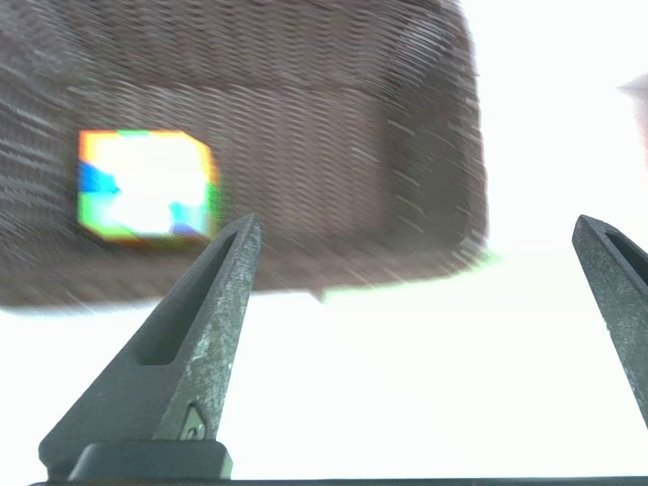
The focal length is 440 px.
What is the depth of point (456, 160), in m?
0.278
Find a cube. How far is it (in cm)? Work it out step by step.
Position in the image: (144, 185)
Edges: (148, 246), (150, 130)
Size in the image = √((150 - 148)² + (246 - 130)²) = 116 px
Physical size ≈ 7.1 cm
Distance = focal length × physical size / size in the image = 440 × 7.1 / 116 = 26.9 cm
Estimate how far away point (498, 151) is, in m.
0.396
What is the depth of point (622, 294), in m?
0.098
